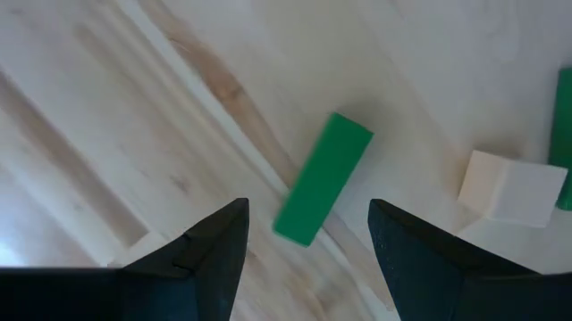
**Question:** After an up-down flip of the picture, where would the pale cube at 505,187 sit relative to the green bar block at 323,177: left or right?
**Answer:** Right.

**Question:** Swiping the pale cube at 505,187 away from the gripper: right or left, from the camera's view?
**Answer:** Right.

